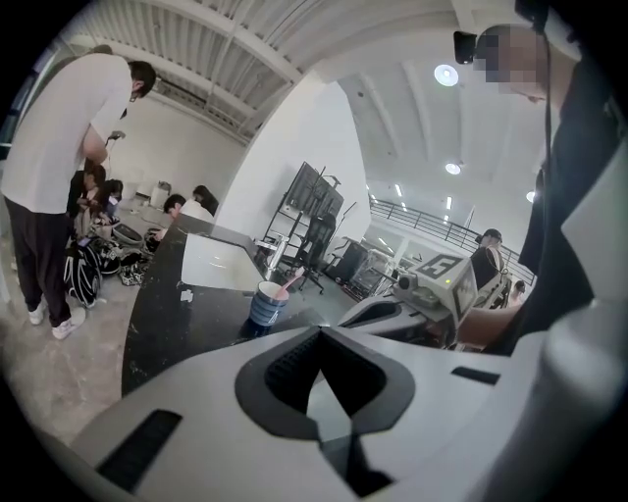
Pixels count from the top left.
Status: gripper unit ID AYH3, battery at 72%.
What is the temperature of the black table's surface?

The photo can't show how warm or cold the table is, so I can't tell.

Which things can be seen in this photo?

There are several people, a black table, a blue cup with a pink stick-like item in it, a gripper, a railing and ceiling lights.

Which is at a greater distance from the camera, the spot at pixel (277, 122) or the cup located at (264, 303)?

spot at pixel (277, 122)

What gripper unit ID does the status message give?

The gripper unit ID is AYH3.

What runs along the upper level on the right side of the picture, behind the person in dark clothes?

A railing

